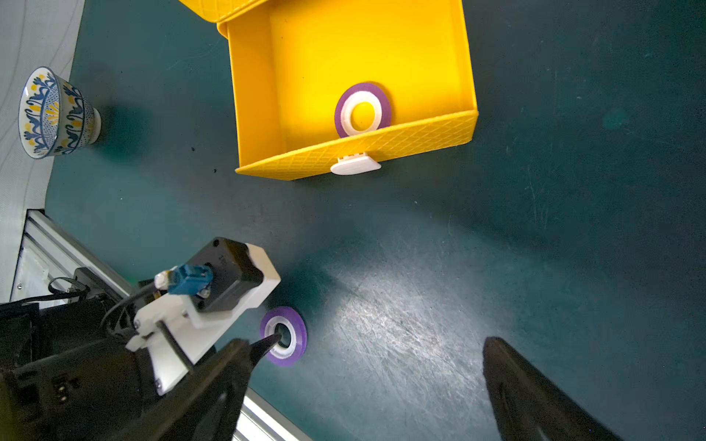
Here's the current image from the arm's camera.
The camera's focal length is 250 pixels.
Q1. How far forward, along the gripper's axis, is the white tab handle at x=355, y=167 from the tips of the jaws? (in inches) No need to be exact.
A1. About 5 in.

